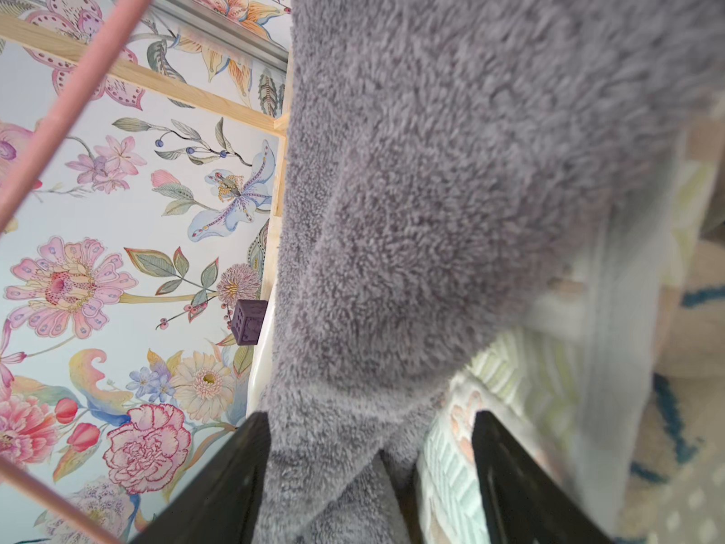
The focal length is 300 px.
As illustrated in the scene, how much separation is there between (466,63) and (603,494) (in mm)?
98

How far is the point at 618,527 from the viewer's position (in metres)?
0.099

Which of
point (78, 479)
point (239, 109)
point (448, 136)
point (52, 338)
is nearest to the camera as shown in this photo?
point (448, 136)

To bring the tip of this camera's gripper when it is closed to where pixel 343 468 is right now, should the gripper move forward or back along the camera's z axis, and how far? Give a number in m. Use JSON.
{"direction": "forward", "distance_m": 0.036}

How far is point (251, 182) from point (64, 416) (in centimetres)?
48.4

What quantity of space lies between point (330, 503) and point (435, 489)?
5.3 centimetres

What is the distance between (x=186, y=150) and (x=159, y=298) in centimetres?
26.1

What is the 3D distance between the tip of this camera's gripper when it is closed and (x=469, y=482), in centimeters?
5.9

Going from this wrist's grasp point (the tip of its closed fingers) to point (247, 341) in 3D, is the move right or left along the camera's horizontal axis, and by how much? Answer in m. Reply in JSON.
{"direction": "left", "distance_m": 0.198}

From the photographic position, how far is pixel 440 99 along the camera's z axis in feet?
0.212

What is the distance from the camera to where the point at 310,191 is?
12.2cm

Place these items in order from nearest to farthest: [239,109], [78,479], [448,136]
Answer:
[448,136]
[239,109]
[78,479]

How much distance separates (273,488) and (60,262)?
57.1 centimetres

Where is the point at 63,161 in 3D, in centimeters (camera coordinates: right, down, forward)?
(-46.3, -16.0, 47.6)

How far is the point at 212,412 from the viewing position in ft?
2.130

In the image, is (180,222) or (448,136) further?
(180,222)

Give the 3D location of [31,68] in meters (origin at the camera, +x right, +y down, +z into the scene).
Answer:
(-0.478, -0.275, 0.441)

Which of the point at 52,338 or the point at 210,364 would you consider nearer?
the point at 52,338

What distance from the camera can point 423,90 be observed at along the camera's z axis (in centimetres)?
6.7

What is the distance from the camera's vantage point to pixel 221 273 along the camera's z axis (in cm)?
63.1

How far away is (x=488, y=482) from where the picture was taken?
0.086 m

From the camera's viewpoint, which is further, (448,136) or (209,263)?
(209,263)

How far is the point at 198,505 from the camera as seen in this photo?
64 mm

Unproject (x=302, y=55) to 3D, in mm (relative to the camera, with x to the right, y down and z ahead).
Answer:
(-22, -75, 111)

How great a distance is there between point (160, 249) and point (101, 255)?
82 mm

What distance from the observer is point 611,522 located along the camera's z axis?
73mm

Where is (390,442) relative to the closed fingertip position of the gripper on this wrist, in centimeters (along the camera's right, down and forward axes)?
(1.2, 3.8, 6.9)
